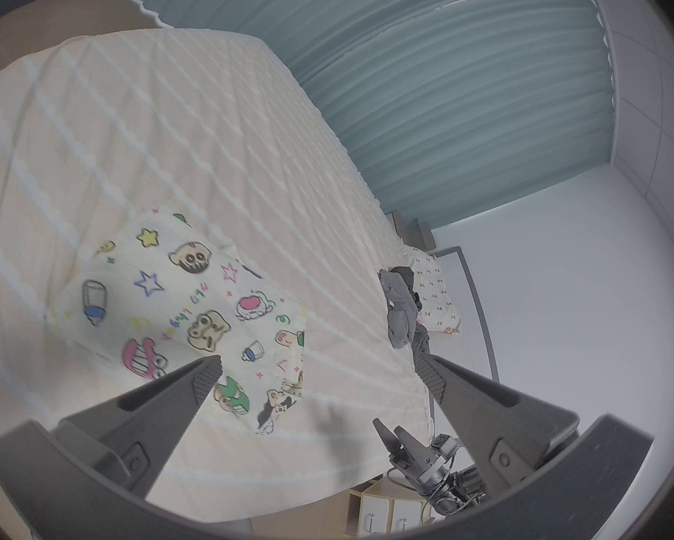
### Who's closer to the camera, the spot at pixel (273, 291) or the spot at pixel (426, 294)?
It looks like the spot at pixel (273, 291) is nearer.

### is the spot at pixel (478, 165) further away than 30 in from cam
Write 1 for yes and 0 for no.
1

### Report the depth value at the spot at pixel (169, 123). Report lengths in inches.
About 9.0 in.

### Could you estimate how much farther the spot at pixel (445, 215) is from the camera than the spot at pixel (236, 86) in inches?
Depth difference is 58.3 in.

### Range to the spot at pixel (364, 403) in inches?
About 20.4 in.

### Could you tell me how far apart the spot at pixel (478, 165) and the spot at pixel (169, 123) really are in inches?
Roughly 76.2 in.

